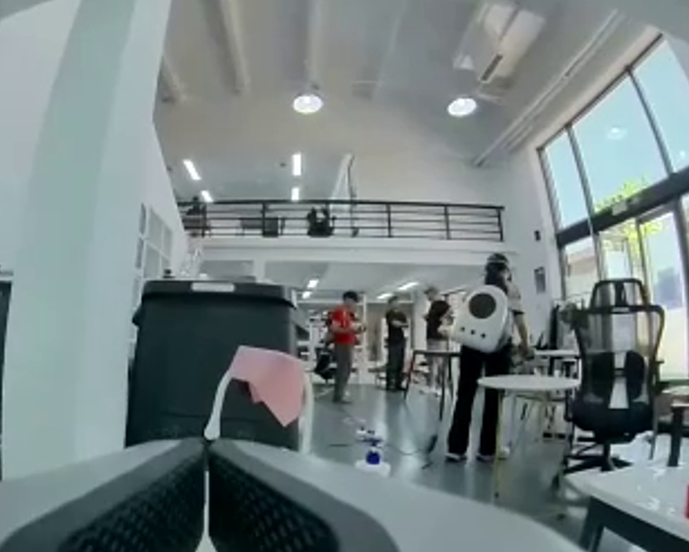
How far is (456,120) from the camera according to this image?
6.62 metres

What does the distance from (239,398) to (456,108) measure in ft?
20.91

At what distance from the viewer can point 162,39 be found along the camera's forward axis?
902 millimetres

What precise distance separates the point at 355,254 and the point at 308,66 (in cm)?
334.3

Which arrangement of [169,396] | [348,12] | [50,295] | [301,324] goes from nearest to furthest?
1. [50,295]
2. [169,396]
3. [301,324]
4. [348,12]

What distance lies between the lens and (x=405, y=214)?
257.11 inches

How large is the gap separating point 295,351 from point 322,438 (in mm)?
2060

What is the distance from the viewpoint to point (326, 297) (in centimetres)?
687.5

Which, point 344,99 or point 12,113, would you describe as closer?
point 12,113

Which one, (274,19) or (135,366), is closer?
(135,366)

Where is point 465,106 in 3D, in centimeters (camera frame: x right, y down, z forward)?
(223.2, -285.3, 581.7)

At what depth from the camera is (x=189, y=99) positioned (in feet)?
18.72

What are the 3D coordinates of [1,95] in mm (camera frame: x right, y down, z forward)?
(-1466, -880, 892)

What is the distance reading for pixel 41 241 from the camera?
0.54 m

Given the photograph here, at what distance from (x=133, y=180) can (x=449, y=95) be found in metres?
6.53

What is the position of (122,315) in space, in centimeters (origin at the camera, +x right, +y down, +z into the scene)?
(-54.5, 10.2, 71.6)

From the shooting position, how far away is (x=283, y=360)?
26.35 inches

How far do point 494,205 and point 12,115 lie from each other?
7.25 m

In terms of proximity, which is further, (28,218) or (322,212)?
(322,212)

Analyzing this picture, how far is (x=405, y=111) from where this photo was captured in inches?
254.29

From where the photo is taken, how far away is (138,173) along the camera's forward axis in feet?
2.57

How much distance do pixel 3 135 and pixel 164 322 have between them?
1.24 m

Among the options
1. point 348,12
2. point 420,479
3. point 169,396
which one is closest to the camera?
point 169,396
